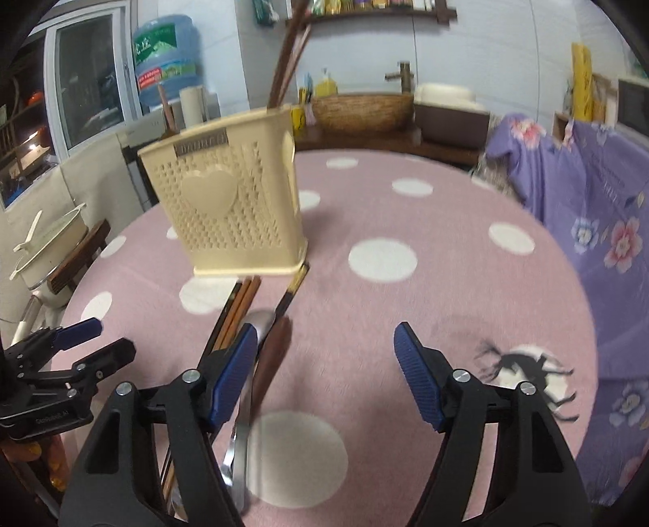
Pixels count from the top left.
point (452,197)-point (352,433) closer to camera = point (352,433)
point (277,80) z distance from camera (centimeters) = 13
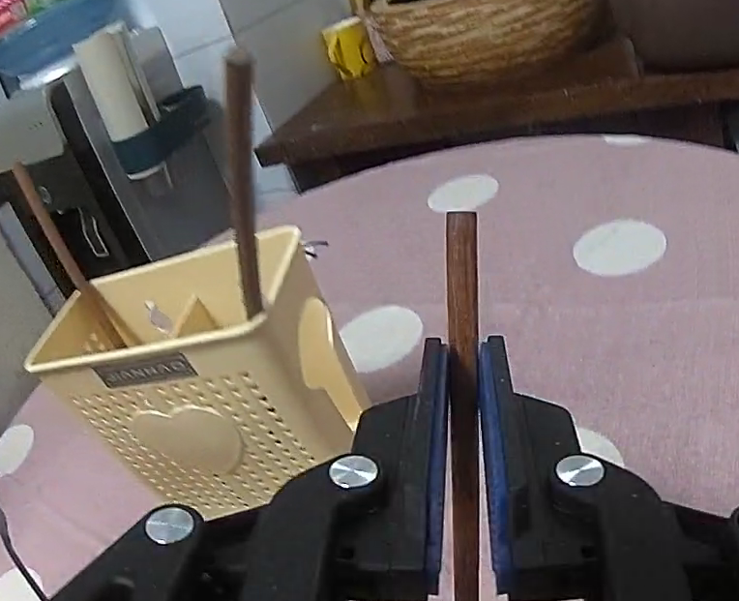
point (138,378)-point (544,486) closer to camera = point (544,486)
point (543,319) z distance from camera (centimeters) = 38
